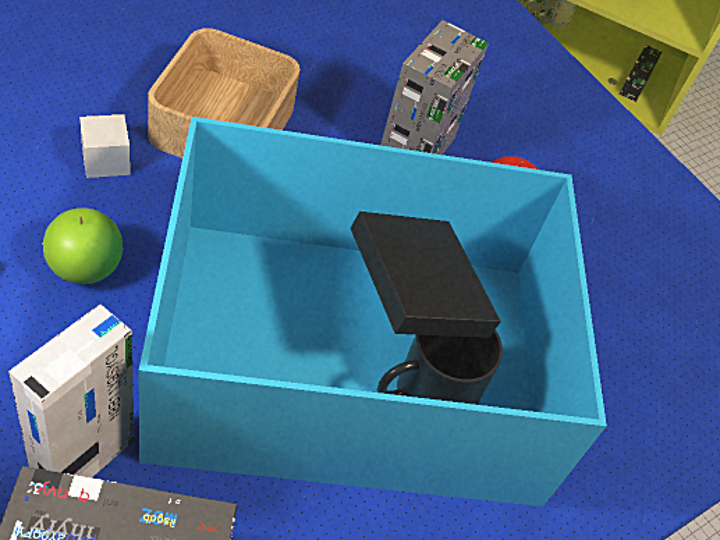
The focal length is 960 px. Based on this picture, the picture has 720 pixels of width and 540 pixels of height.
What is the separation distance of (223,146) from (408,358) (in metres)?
0.289

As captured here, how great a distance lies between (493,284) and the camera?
1.121 metres

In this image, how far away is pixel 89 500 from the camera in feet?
2.636

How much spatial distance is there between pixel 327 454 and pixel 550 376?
0.248 m

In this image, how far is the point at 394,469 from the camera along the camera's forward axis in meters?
0.907

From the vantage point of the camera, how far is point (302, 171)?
1015 mm

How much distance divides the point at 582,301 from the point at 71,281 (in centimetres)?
51.9

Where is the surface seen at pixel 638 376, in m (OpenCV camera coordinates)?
(0.315, 0.121, 1.080)

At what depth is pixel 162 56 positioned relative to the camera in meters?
1.261

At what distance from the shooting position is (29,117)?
115.5cm

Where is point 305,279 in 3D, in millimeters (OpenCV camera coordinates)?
(-61, 10, 1077)

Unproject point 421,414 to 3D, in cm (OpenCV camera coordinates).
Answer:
(5.3, 12.4, 82.2)

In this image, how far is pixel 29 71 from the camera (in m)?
1.202

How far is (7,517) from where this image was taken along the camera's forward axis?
2.570ft

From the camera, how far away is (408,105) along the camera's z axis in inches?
44.33
